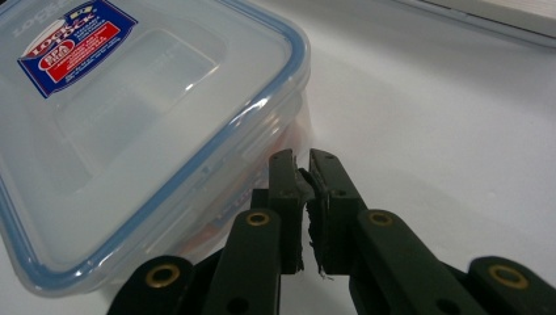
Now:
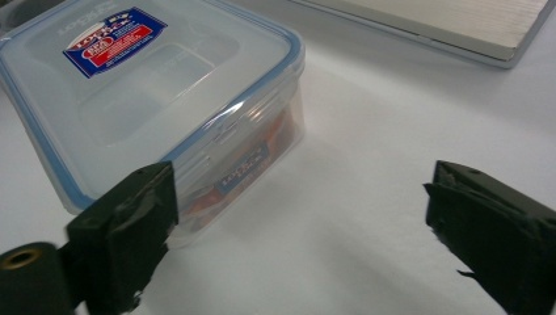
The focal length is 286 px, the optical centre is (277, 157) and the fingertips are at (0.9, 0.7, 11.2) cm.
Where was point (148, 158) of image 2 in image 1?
[125, 205]
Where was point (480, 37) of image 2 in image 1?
[531, 9]
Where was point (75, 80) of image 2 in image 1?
[31, 100]
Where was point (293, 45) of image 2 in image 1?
[294, 46]
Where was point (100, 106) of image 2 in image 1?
[61, 137]
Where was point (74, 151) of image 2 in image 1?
[31, 200]
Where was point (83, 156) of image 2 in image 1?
[42, 208]
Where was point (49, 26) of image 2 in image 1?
[4, 25]
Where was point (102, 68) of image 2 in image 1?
[62, 85]
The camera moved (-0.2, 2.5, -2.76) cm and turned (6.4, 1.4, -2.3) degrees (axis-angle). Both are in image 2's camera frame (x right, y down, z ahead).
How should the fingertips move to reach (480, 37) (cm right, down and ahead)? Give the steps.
Same point in image 1: (531, 9)
Lens distortion: small
Corrected for the turn = (531, 9) rotated by (-6.4, -1.4, 2.3) degrees = (512, 59)
Shift in x = 512 − 480 = 32 px
Pixels from centre = 512 − 277 = 235 px
Depth = (focal length × move right − pixels from centre × move ahead) / shift = (286 × (-0.2) − 235 × (-2.76)) / 32 = (-57.2 − (-648.6)) / 32 = 591.4 / 32 = 18.5 cm
Right of the camera ≈ 13.3 cm
Down from the camera ≈ -7.8 cm
From the fingertips = (right, down, depth) − fingertips = (13.3, -7.8, 18.5) − (0.9, 0.7, 11.2) = (12.4, -8.5, 7.3) cm
Between the fingers? no
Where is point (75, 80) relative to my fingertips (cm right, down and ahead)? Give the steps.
Same point in image 1: (31, 100)
Lens distortion: small
Corrected for the turn = (31, 100) rotated by (-6.4, -1.4, 2.3) degrees = (25, 122)
Shift in x = 25 − 75 = -50 px
Pixels from centre = 25 − 277 = -252 px
Depth = (focal length × move right − pixels from centre × move ahead) / shift = (286 × (-0.2) − (-252) × (-2.76)) / (-50) = (-57.2 − 695.52) / (-50) = -752.72 / (-50) = 15.1 cm
Right of the camera = (x − centre x) × depth / focal length = (75 − 277) × 15.1 / 286 = -10.7 cm
Down from the camera = (y − centre y) × depth / focal length = (80 − 157) × 15.1 / 286 = -4.1 cm
From the fingertips = (right, down, depth) − fingertips = (-10.7, -4.1, 15.1) − (0.9, 0.7, 11.2) = (-11.6, -4.8, 3.9) cm
Between the fingers? no
